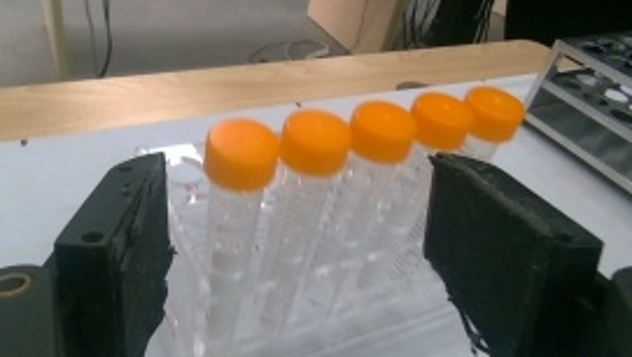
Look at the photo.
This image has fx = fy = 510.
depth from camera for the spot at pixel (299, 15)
Around 2349 millimeters
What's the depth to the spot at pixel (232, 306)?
Around 172 millimeters
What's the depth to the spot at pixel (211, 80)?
Around 439 millimeters
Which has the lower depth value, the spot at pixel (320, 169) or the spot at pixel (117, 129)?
The spot at pixel (320, 169)
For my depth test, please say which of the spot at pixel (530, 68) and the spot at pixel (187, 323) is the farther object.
The spot at pixel (530, 68)
